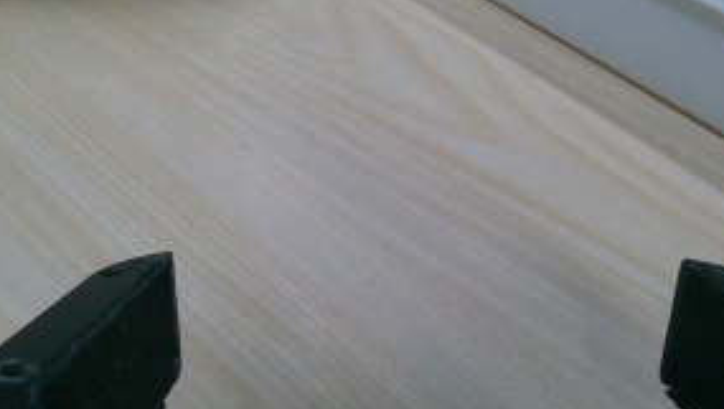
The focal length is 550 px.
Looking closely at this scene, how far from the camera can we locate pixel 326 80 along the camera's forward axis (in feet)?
0.61

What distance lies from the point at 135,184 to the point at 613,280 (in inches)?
5.44

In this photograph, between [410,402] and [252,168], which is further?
[252,168]

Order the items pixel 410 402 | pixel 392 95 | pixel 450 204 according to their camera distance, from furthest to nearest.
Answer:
pixel 392 95 → pixel 450 204 → pixel 410 402

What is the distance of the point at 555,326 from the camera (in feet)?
0.46

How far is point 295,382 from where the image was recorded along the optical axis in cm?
13.2

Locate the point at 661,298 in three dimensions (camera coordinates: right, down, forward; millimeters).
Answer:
(79, 25, 143)

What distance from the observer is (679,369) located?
0.283ft

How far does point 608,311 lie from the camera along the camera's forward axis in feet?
0.46

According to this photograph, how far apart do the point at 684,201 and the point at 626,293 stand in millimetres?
37

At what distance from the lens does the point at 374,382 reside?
5.21 inches

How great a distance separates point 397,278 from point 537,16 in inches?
4.35

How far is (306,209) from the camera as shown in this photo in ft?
0.52

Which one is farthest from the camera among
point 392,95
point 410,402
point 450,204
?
point 392,95

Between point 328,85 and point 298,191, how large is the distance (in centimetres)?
4.3

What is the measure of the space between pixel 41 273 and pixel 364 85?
0.11 metres

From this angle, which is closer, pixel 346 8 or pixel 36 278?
pixel 36 278

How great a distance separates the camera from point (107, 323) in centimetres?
6.9

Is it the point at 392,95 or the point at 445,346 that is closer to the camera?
the point at 445,346

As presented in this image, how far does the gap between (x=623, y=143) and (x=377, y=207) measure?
0.261ft

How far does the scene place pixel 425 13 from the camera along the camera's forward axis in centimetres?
20.4

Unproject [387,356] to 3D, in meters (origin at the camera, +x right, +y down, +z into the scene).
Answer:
(0.006, 0.038, 0.136)

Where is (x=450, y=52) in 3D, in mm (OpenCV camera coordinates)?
(31, -52, 193)
